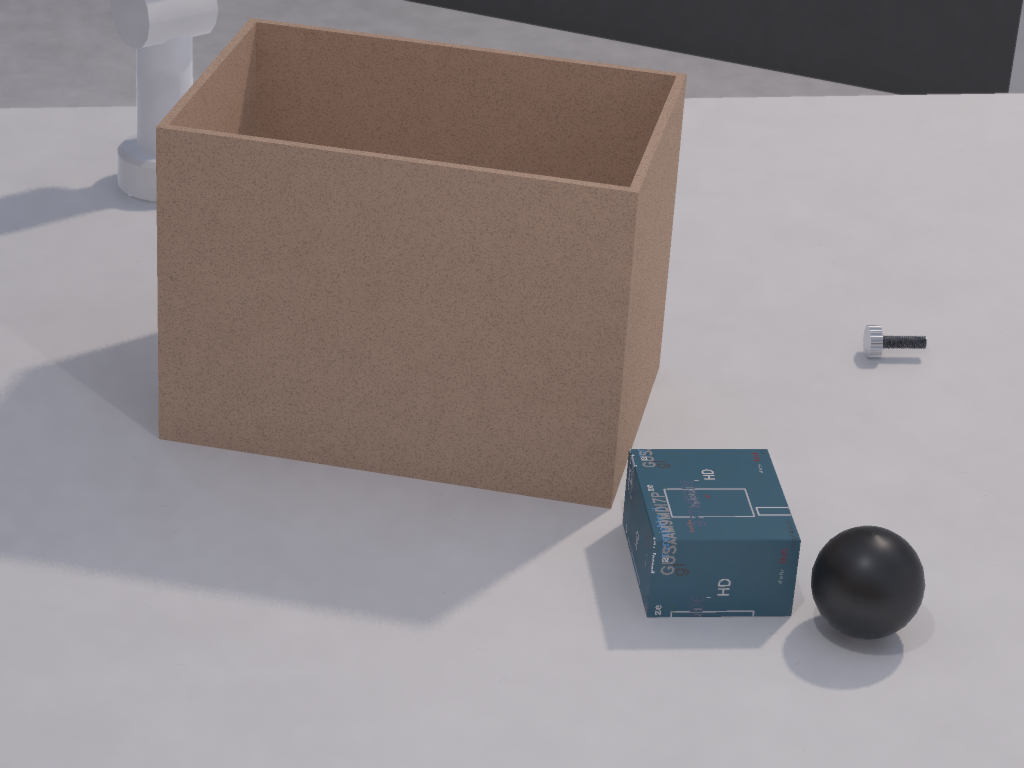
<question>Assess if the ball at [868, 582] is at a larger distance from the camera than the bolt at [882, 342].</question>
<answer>no</answer>
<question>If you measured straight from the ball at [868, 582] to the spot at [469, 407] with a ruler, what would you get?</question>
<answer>1 foot</answer>
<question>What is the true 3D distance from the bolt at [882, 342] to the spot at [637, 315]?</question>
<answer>1 foot</answer>
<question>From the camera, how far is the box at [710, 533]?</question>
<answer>5 feet</answer>
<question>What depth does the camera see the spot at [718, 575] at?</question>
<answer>5 feet</answer>
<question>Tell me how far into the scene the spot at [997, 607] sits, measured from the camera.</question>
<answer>5 feet</answer>
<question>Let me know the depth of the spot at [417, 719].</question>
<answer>5 feet</answer>
